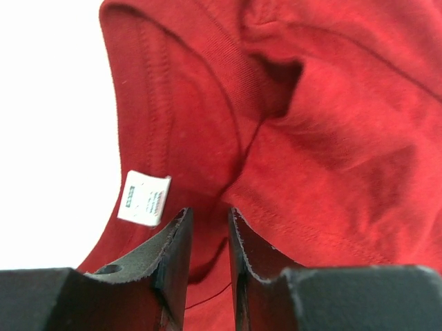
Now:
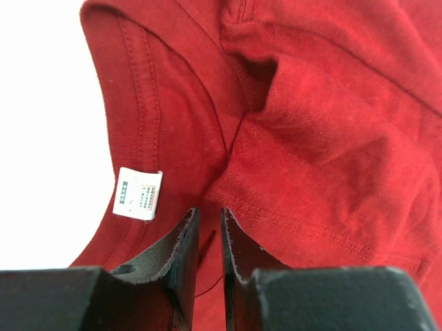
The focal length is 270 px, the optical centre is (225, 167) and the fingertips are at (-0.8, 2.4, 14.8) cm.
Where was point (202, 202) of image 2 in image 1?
[214, 207]
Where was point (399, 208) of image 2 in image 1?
[423, 220]
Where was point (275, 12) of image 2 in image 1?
[300, 12]
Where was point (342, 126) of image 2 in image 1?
[369, 133]
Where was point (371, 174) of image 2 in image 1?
[395, 183]
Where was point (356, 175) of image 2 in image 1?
[378, 184]
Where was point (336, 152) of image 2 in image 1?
[359, 159]
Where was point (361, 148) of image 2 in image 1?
[386, 156]
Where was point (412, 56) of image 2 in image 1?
out of view
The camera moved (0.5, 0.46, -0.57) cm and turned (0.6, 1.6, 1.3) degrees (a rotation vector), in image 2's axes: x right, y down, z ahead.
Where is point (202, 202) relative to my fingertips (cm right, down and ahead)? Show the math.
In image 1: (214, 207)
Lens distortion: small
Without the rotation = (214, 207) rotated by (-0.6, -1.6, -1.3) degrees = (207, 210)
Disparity in y = 210 − 202 = 8 px, too small to triangulate
Depth by eye ≈ 15.2 cm
Right of the camera = (x − centre x) × depth ÷ focal length = (202 − 225) × 15.2 ÷ 270 = -1.3 cm
Down from the camera = (y − centre y) × depth ÷ focal length = (202 − 167) × 15.2 ÷ 270 = 2.0 cm
Offset = (right, down, depth) − fingertips = (-1.3, 2.0, 15.2) − (-0.8, 2.4, 14.8) = (-0.5, -0.4, 0.4) cm
Between the fingers? maybe
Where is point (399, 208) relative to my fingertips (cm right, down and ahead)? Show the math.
In image 1: (423, 220)
Lens distortion: small
Without the rotation = (423, 220) rotated by (-0.6, -1.6, -1.3) degrees = (413, 218)
Disparity in x = 413 − 399 = 14 px
Pixels from centre = 413 − 225 = 188 px
Depth = (focal length × move right − pixels from centre × move ahead) ÷ disparity = (270 × 0.5 − 188 × (-0.57)) ÷ 14 = (135 − (-107.16)) ÷ 14 = 242.16 ÷ 14 = 17.3 cm
Right of the camera ≈ 11.3 cm
Down from the camera ≈ 2.7 cm
Offset = (right, down, depth) − fingertips = (11.3, 2.7, 17.3) − (-0.8, 2.4, 14.8) = (12.1, 0.3, 2.5) cm
Between the fingers? no
